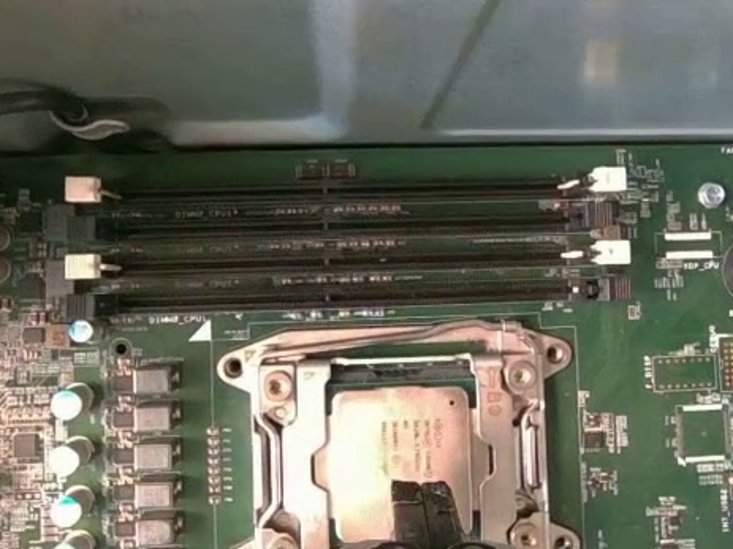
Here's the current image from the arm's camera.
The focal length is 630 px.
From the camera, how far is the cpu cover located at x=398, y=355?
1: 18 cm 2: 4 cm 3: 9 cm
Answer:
1
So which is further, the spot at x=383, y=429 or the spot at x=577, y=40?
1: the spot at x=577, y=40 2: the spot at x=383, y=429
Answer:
2
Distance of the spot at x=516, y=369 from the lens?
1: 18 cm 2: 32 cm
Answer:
1
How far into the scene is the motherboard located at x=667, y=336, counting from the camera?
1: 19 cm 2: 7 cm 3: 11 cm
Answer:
1
